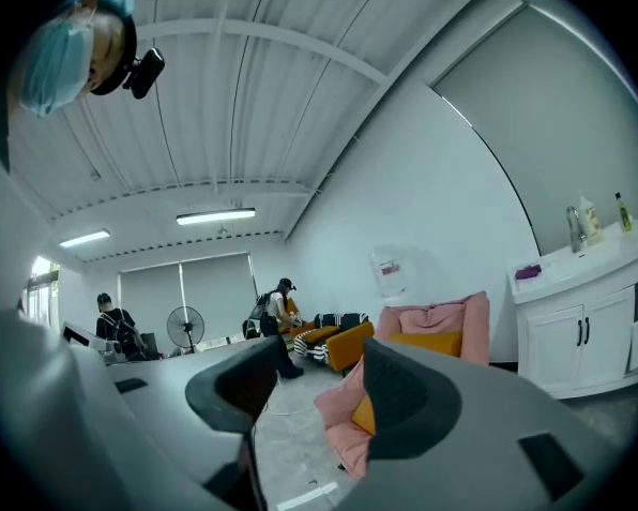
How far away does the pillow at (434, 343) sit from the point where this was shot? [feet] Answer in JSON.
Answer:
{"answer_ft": 1.9}
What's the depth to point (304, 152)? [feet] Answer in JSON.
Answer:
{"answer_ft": 6.7}
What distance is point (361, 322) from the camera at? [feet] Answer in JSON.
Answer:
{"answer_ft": 6.7}
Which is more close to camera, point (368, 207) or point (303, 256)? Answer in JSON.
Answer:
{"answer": "point (368, 207)"}
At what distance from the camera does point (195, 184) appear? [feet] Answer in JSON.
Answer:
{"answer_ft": 6.2}
